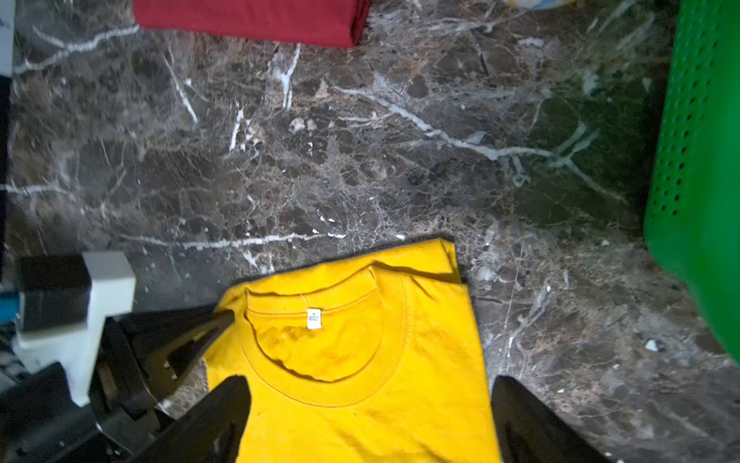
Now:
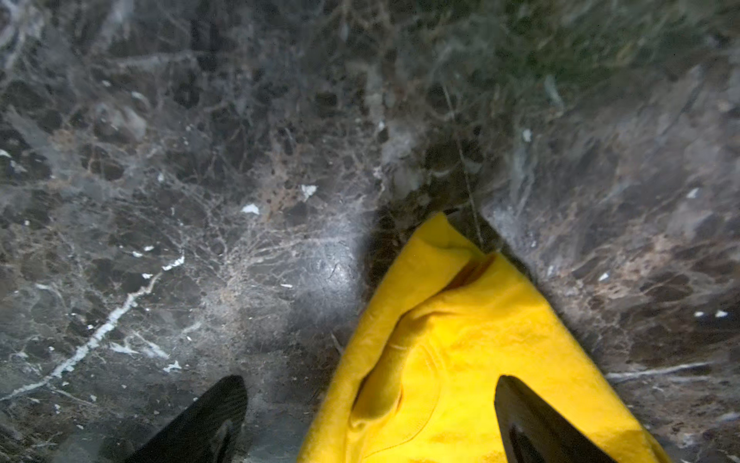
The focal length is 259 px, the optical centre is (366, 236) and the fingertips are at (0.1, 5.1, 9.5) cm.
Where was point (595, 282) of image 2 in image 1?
[555, 392]
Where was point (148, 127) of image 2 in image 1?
[386, 179]
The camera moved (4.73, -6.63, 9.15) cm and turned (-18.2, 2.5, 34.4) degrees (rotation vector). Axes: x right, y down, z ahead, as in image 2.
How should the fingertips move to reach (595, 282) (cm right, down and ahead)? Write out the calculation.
Match in image 1: (555, 392)
Lens distortion: small, but non-square pixels can throw off triangulation
Depth by eye ≈ 11.1 cm
Right of the camera ≈ 9.8 cm
Down from the camera ≈ 1.8 cm
Offset = (right, down, depth) - fingertips = (9.8, 1.8, 11.1) - (0.1, 5.1, 9.5) = (9.7, -3.3, 1.6) cm
Would the fingertips close on that exact spot? no
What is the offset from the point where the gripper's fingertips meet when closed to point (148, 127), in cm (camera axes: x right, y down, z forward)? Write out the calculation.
Match in image 1: (386, 179)
Lens distortion: small
Without the rotation = (386, 179) rotated by (18.2, -2.5, -34.4) degrees = (310, 90)
Disparity in x = 310 - 148 = 162 px
Pixels from centre = 310 - 366 = -56 px
Depth = (focal length * move right - pixels from centre * move ahead) / disparity = (259 * 4.73 - (-56) * 9.15) / 162 = (1225.07 - (-512.4)) / 162 = 1737.47 / 162 = 10.7 cm
Right of the camera ≈ -9.0 cm
Down from the camera ≈ -4.2 cm
Offset = (right, down, depth) - fingertips = (-9.0, -4.2, 10.7) - (0.1, 5.1, 9.5) = (-9.1, -9.3, 1.2) cm
Would the fingertips close on that exact spot? no
